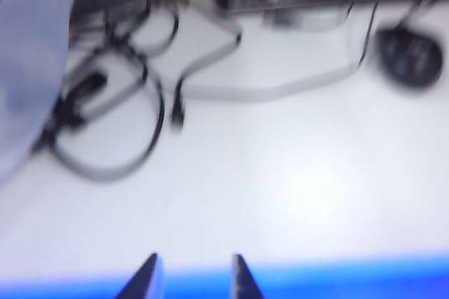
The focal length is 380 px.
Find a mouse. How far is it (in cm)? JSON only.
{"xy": [410, 53], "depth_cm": 36.6}
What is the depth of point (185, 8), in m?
0.467
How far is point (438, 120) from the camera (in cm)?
34.3
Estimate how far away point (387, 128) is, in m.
0.333
